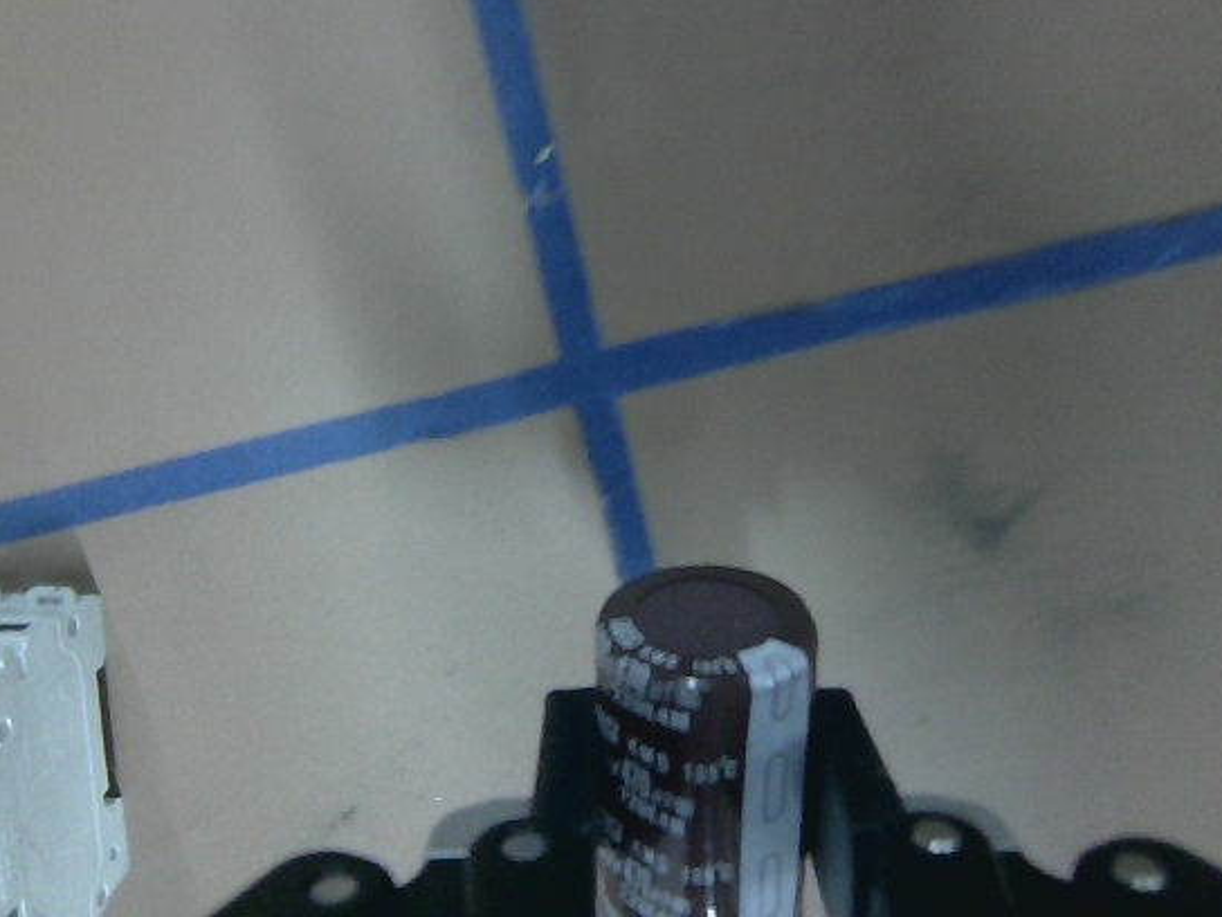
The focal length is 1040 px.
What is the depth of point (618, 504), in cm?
23.6
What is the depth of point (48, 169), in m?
0.225
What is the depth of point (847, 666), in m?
0.243
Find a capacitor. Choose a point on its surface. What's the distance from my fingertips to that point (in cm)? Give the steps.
Where the fingertips would meet: pixel (695, 754), depth ≈ 16.0 cm
Capacitor: pixel (706, 646), depth ≈ 13.4 cm
Ahead = object depth - fingertip depth = 13.4 - 16.0 = -2.6 cm
Right of the fingertips ≈ 0.0 cm
Down from the fingertips ≈ -2.4 cm
Distance = √(ahead² + right² + down²) = √((-2.6)² + 0.0² + (-2.4)²) = 3.5 cm
